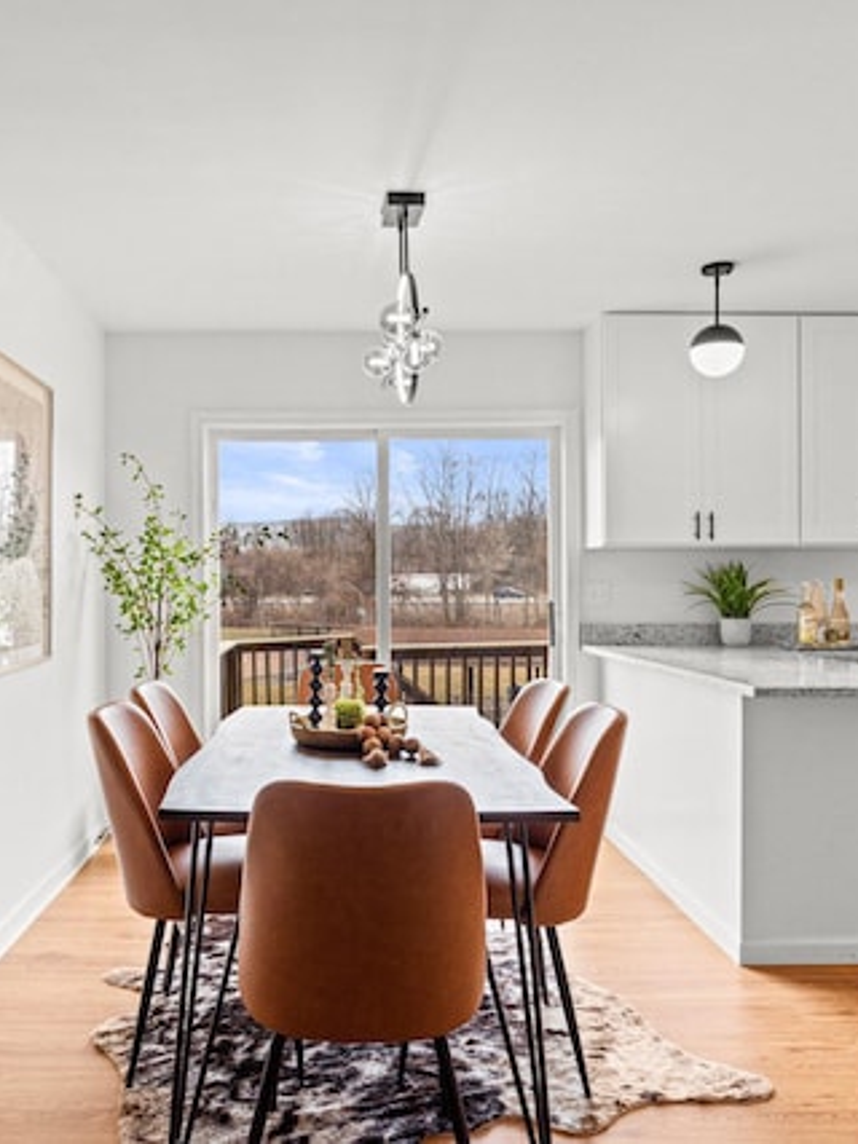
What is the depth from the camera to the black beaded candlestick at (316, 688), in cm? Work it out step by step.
Edges: (316, 651), (315, 726)
Actual size across the line of sight ≈ 21.0 cm
Size in pixels = √((316 - 315)² + (726 - 651)²) = 75 px
Focal length ≈ 1040 px
Distance from the camera = focal length · actual size / size in pixels = 1040 · 21.0 / 75 = 291.2 cm
